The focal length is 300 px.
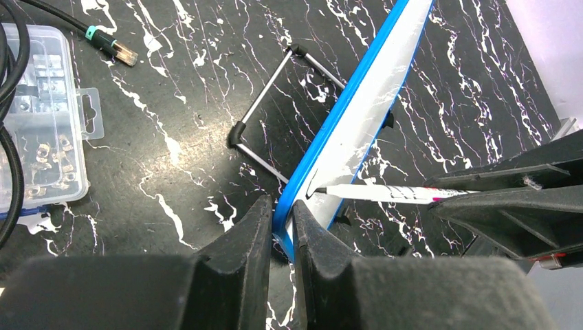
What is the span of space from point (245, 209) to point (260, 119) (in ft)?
0.33

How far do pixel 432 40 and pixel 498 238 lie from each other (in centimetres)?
40.3

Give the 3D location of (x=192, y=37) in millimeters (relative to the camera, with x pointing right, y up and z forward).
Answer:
(-100, 138, 313)

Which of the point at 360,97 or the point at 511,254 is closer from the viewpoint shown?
the point at 360,97

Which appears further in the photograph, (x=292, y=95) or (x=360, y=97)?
(x=292, y=95)

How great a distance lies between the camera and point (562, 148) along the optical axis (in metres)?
0.17

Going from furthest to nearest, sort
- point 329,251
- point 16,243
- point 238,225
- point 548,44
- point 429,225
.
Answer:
point 548,44 → point 429,225 → point 16,243 → point 238,225 → point 329,251

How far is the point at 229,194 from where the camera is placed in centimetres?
31.0

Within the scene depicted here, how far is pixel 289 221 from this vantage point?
136 millimetres

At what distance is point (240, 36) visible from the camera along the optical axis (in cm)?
33.8

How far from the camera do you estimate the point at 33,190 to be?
0.21m

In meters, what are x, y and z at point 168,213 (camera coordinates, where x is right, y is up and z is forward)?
(-0.112, -0.043, 0.282)

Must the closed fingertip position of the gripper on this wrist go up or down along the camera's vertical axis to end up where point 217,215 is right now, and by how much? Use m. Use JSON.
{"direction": "down", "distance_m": 0.031}

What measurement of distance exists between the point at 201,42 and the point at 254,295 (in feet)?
1.00

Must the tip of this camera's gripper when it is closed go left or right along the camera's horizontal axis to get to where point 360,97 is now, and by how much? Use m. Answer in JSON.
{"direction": "right", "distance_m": 0.045}

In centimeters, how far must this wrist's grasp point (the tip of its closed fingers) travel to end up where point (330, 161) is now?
3.8

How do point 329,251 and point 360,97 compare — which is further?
point 360,97

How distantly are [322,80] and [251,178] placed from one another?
16.0cm

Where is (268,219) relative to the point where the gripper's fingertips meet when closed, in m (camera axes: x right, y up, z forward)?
(-0.005, -0.003, -0.032)

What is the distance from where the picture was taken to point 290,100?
35.6cm

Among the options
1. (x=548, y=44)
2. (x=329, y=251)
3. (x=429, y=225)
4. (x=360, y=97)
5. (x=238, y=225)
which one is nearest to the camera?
(x=329, y=251)

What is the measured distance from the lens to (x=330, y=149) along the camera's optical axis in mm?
155

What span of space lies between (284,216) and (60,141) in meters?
0.20

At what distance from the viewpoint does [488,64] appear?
1.796ft

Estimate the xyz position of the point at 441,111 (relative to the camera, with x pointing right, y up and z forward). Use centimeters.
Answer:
(24.8, 9.0, 47.2)

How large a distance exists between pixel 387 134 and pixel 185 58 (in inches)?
10.94

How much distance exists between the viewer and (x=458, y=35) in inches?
20.43
